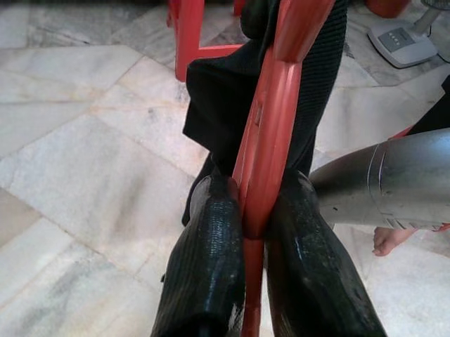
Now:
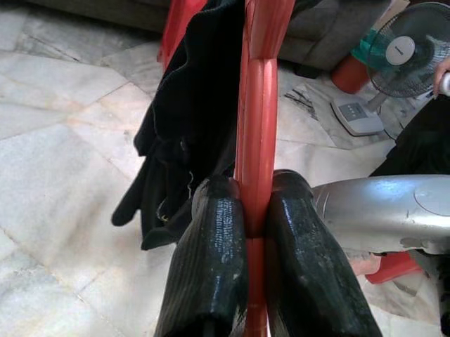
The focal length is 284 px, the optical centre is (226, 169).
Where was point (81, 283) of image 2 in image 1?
[135, 266]
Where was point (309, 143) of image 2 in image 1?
[346, 87]
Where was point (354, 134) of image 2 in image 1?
[399, 66]
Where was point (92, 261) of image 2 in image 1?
[141, 244]
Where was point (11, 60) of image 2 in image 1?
[27, 57]
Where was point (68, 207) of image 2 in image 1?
[109, 195]
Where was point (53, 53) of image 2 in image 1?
[63, 41]
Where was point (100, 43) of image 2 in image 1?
[106, 19]
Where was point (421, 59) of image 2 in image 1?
out of view
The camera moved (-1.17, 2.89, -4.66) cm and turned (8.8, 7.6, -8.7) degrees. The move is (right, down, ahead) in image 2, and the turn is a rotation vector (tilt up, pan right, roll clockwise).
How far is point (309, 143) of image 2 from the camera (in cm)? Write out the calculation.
In image 1: (346, 87)
Lens distortion: small
Without the rotation = (346, 87) rotated by (-8.8, -7.6, 8.7) degrees = (308, 150)
Parallax in y = 150 − 143 = 7 px, too small to triangulate
Estimated depth ≈ 125.9 cm
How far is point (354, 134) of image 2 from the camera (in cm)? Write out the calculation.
In image 1: (399, 66)
Lens distortion: small
Without the rotation = (399, 66) rotated by (-8.8, -7.6, 8.7) degrees = (355, 140)
Parallax in y = 140 − 134 = 6 px, too small to triangulate
Estimated depth ≈ 137.9 cm
